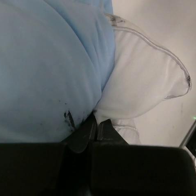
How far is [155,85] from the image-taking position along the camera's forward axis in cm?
14.4

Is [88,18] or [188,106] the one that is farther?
[188,106]

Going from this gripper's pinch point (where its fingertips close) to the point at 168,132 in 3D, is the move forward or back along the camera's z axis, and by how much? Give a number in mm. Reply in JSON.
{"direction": "forward", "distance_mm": 246}

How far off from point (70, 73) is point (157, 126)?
1.033ft

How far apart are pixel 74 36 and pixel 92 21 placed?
0.074ft

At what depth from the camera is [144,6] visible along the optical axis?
0.324 metres

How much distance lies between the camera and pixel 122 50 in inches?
5.63

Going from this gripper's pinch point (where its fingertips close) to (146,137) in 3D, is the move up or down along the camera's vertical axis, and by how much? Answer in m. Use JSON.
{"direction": "down", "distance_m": 0.074}

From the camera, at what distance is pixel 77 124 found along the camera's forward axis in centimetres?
12.3

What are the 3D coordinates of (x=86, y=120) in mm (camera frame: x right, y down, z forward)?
(-9, 17, 125)

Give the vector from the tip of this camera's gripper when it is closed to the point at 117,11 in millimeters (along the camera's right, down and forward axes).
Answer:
(35, -179, 149)

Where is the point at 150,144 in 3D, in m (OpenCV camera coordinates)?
(0.126, 0.110, 0.375)

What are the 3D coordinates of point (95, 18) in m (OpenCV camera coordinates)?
(-0.002, -0.070, 0.140)

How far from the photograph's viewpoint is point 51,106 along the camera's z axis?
0.388ft

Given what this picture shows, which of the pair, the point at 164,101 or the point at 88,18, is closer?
the point at 88,18

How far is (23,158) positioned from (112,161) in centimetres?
1.8

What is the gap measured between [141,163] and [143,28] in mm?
348

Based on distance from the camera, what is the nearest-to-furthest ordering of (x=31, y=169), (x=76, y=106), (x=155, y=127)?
(x=31, y=169)
(x=76, y=106)
(x=155, y=127)

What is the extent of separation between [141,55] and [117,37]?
0.088 feet

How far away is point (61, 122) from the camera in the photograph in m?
0.120

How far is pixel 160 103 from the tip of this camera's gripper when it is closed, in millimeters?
268

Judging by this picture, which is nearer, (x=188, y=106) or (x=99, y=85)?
(x=99, y=85)

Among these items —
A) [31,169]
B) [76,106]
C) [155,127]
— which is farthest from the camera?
[155,127]

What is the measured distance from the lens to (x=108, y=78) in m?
0.143

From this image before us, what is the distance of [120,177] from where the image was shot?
0.030 metres

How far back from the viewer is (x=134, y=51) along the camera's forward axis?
14.4cm

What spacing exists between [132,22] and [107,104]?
0.248 metres
